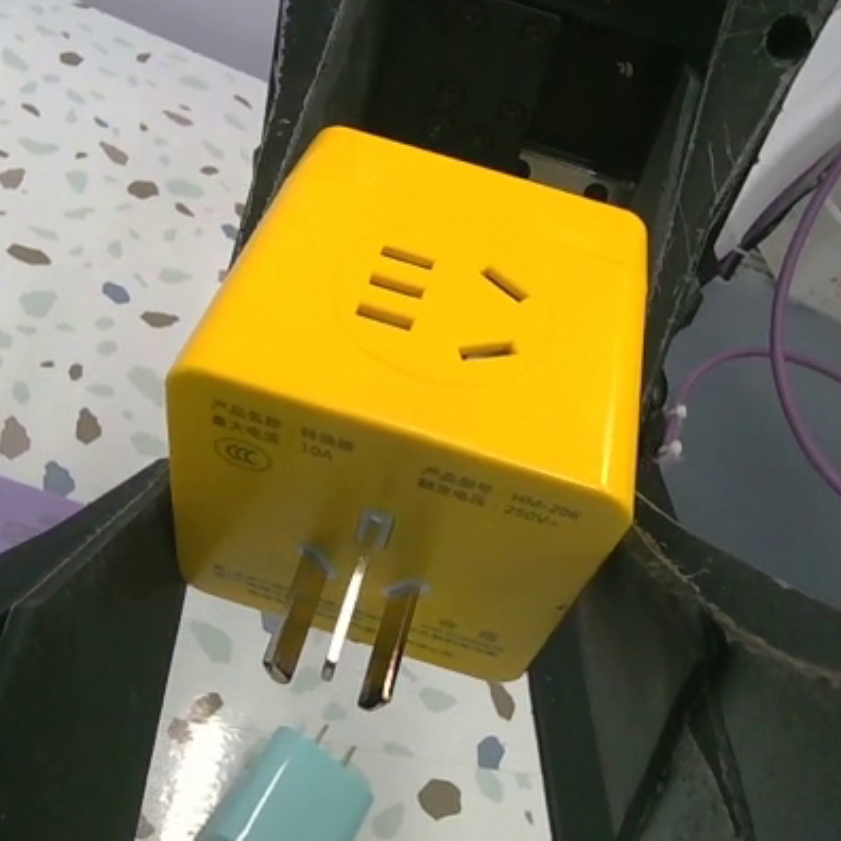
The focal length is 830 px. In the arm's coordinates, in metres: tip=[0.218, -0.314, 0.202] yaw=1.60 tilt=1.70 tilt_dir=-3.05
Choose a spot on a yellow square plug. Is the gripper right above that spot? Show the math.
Yellow square plug: pixel (406, 374)
Spot straight below the gripper: (377, 474)
Gap right in the picture ≈ -0.014 m (measured in the arm's xy plane; from this camera angle, the point appears right of the landing spot)
Gap up in the picture ≈ -0.022 m (measured in the arm's xy plane; from this camera angle, the point appears above the landing spot)
Picture right, in the arm's axes = (cos(yaw), sin(yaw)) = (cos(1.60), sin(1.60)) = (-0.029, 1.000)
Picture up, in the arm's axes = (-sin(yaw), cos(yaw)) = (-1.000, -0.029)
Move = gap right × picture right + gap up × picture up = -0.014 × (-0.029, 1.000) + (-0.022) × (-1.000, -0.029) = (0.022, -0.013) m
Target = tip + move = (0.218, -0.314) + (0.022, -0.013) = (0.240, -0.327) m
Length of the move = √(0.022² + (-0.013)²) = 0.026 m
Lined up (within 0.02 m)? 0.026 ≥ 0.02, so no
